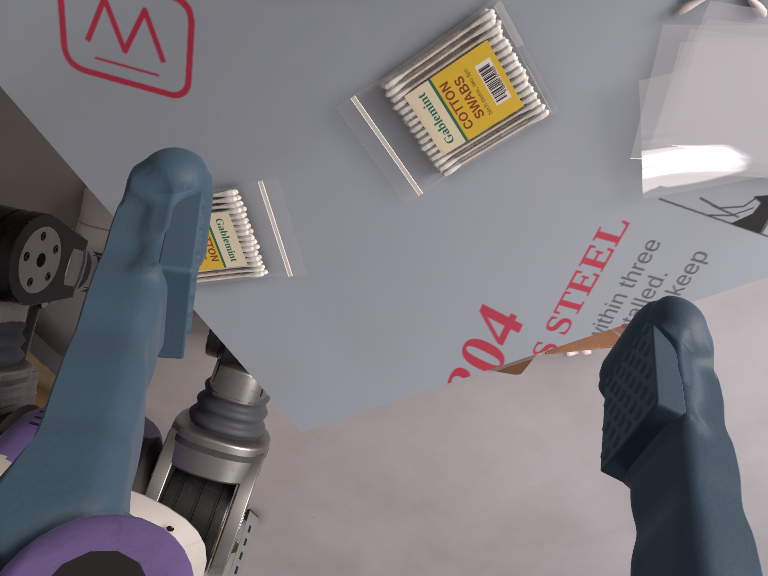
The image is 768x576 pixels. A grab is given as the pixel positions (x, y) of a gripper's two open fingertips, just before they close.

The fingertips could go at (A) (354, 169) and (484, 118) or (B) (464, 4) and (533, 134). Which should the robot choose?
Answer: B

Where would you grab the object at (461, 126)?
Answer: [[401, 137], [530, 53]]

